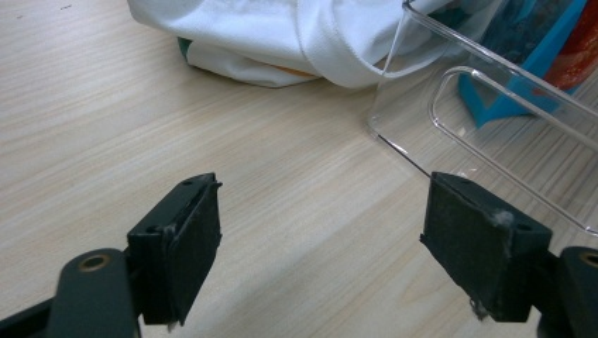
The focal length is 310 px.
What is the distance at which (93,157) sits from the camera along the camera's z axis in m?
0.171

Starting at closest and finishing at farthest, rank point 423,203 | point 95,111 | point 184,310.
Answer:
1. point 184,310
2. point 423,203
3. point 95,111

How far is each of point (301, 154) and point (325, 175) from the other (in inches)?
0.79

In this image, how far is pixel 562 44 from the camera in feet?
0.585

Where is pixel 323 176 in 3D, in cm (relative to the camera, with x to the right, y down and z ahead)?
(1.4, 0.4, 17.5)

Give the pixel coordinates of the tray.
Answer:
[423,90]

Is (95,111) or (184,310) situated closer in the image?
(184,310)

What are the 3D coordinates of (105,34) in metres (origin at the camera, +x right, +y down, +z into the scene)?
(-0.152, -0.106, 0.238)

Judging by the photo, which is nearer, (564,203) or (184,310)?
(184,310)

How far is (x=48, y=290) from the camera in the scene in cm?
13.0

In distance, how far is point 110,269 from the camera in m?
0.061

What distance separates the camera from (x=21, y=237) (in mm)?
142

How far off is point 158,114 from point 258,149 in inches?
2.74

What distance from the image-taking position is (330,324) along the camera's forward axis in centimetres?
13.0

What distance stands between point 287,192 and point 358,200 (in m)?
0.039

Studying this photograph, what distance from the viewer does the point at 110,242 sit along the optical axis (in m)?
0.144

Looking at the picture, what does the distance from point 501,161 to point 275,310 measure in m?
0.162

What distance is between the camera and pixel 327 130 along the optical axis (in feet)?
0.643
